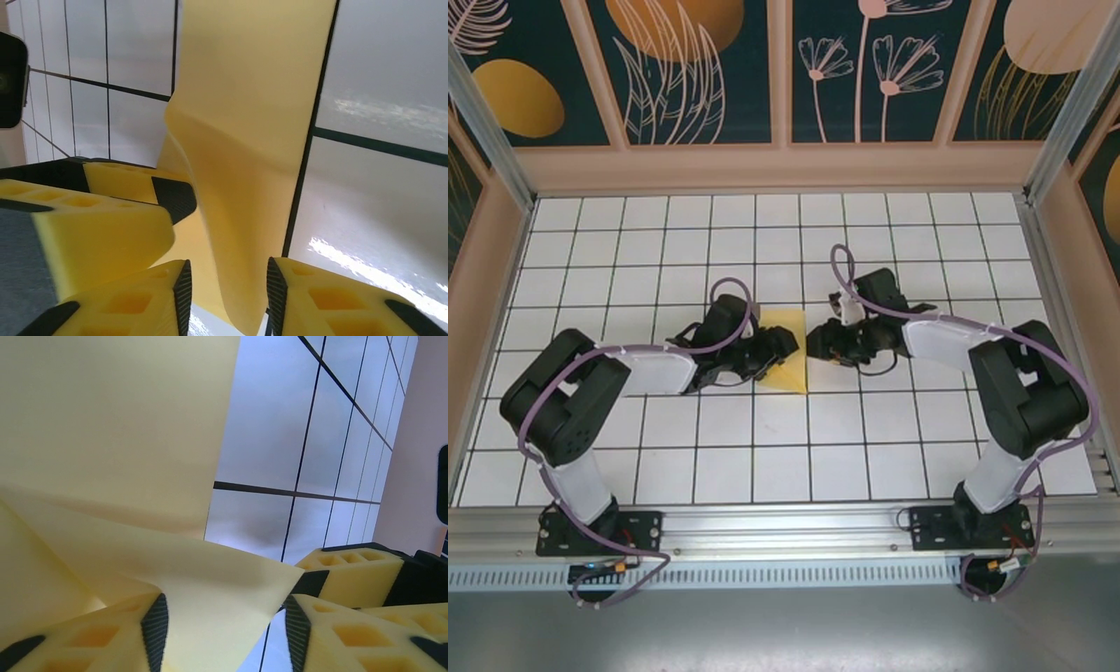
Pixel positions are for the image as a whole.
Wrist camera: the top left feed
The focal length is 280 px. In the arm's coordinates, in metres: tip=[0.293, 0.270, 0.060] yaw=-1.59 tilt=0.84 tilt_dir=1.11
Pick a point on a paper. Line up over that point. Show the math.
Paper: pixel (252, 105)
Where the gripper would land: (304, 234)
Gap right in the picture: about -0.028 m
Gap up in the picture: about 0.060 m
Picture right, in the arm's axes = (cos(yaw), sin(yaw)) = (cos(-1.59), sin(-1.59)) = (-0.019, -1.000)
Picture up, in the arm's axes = (-sin(yaw), cos(yaw)) = (1.000, -0.019)
Move = gap right * picture right + gap up * picture up = -0.028 * (-0.019, -1.000) + 0.060 * (1.000, -0.019) = (0.061, 0.027) m
Goal = tip + move = (0.293, 0.270) + (0.061, 0.027) = (0.354, 0.297) m
Length of the move = sqrt(0.061^2 + 0.027^2) = 0.067 m
Lined up already (within 0.02 m)? 0.067 >= 0.02, so no
